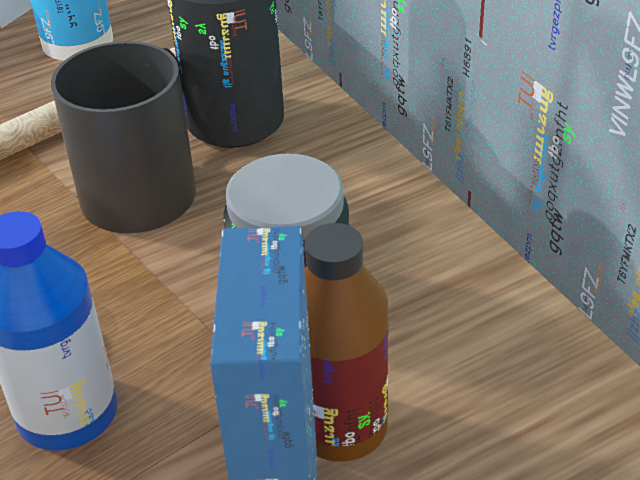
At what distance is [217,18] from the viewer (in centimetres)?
78.7

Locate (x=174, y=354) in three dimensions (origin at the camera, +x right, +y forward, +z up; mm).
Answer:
(-94, 708, -74)

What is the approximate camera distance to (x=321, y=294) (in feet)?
1.860

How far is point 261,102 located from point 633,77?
27.9 centimetres

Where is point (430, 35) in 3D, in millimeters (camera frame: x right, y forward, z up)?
(97, 962, 180)

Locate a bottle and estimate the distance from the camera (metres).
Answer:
(346, 344), 0.574 metres

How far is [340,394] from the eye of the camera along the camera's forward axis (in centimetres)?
60.0

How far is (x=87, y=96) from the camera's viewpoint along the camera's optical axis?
80.5cm

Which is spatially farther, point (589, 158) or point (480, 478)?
point (589, 158)

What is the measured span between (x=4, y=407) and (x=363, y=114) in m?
0.381

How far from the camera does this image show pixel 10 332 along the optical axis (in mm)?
585

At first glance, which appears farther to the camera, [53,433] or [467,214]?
[467,214]

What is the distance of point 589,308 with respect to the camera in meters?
0.896

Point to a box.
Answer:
(263,356)

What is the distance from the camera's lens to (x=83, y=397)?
634 millimetres

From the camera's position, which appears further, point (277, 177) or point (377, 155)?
point (377, 155)

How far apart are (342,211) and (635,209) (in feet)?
0.787

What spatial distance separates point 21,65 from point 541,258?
489mm

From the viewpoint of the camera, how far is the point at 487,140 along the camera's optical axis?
941 mm
